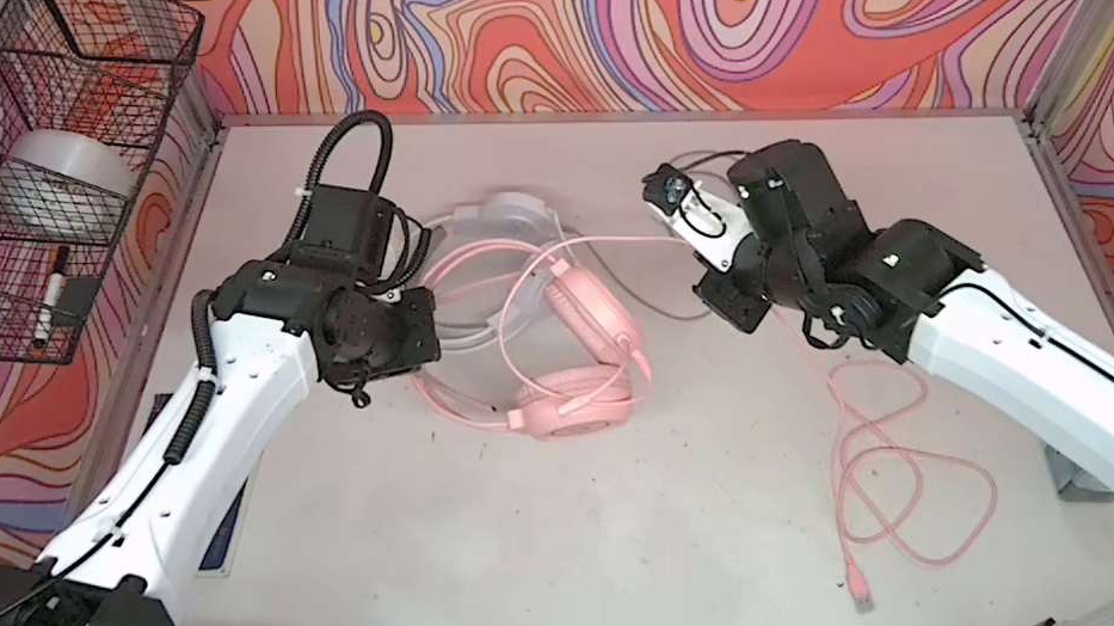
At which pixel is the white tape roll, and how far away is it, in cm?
(47, 180), 71.1 cm
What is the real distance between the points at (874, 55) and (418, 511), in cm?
83.5
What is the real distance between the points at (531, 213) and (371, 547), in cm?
39.1
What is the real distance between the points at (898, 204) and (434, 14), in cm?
66.0
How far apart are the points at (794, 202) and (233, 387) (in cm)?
37.1
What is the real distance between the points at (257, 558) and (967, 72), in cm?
108.7
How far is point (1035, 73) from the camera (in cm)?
124.8
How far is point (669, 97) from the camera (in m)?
1.27
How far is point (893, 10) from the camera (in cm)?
116.5
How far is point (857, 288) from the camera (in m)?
0.56
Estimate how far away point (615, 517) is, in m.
0.88
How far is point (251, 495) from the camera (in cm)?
88.4
